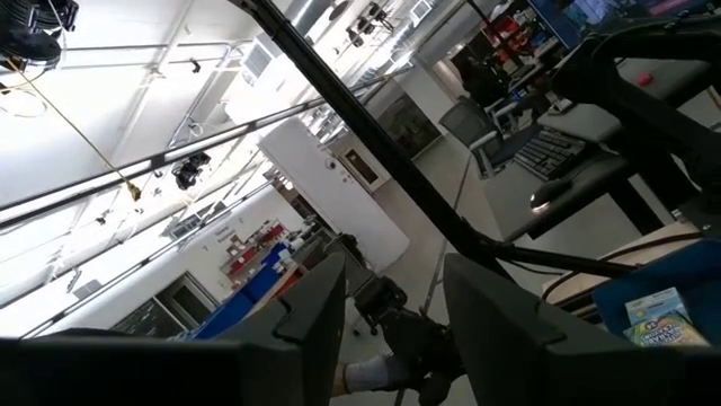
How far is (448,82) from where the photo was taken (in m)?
4.971

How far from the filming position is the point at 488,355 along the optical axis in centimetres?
7.6

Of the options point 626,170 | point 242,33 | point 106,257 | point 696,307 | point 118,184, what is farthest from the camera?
point 106,257

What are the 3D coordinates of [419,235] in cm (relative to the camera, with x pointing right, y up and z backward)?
(81.2, -40.9, -501.4)

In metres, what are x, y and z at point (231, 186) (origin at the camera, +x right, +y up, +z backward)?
(-1.824, 0.263, -5.157)

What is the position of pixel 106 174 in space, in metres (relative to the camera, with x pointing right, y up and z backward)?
(-1.791, 0.219, -2.552)

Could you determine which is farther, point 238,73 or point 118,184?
point 238,73

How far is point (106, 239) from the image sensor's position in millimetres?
4745

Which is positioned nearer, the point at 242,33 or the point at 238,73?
the point at 242,33

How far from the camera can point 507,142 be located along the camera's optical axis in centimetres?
312.7

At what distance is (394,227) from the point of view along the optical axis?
457.2cm

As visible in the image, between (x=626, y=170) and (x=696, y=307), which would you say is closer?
(x=696, y=307)

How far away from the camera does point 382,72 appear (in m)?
5.013

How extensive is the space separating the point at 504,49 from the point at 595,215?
267.0 cm

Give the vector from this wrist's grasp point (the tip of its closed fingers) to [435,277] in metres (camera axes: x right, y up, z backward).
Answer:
(0.723, -0.692, -3.462)

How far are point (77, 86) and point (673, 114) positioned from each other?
3.327 m

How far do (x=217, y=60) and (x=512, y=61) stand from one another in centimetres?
322.0

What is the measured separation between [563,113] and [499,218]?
18.77 inches

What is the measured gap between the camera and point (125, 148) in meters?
3.571

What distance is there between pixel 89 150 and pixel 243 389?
3.992 m

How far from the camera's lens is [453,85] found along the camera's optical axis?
496.1 centimetres

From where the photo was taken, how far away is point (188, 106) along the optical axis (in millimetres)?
3978

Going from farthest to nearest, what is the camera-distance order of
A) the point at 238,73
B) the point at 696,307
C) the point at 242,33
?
the point at 238,73
the point at 242,33
the point at 696,307

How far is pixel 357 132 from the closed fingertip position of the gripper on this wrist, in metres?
0.568

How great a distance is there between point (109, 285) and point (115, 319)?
43.9cm

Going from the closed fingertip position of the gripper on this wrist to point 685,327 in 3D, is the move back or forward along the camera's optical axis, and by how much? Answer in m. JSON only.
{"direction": "forward", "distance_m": 0.355}

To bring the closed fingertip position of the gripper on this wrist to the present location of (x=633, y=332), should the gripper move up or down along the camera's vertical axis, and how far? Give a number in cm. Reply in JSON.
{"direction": "down", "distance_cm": 16.3}
